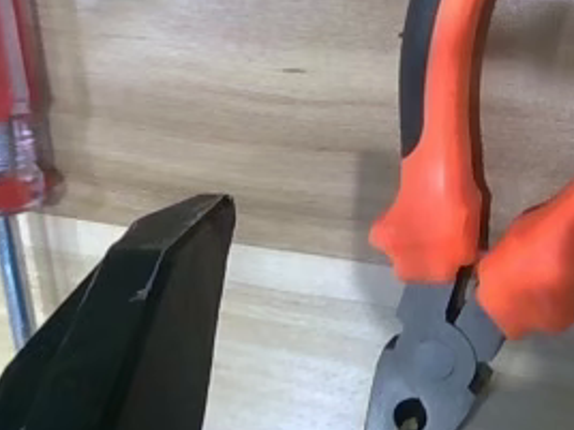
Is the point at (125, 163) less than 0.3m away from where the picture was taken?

yes

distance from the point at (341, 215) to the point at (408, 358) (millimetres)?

38

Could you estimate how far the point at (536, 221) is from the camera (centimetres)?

15.0

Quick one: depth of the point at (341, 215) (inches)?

7.6

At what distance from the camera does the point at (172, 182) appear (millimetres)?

213

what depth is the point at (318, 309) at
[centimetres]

20.2

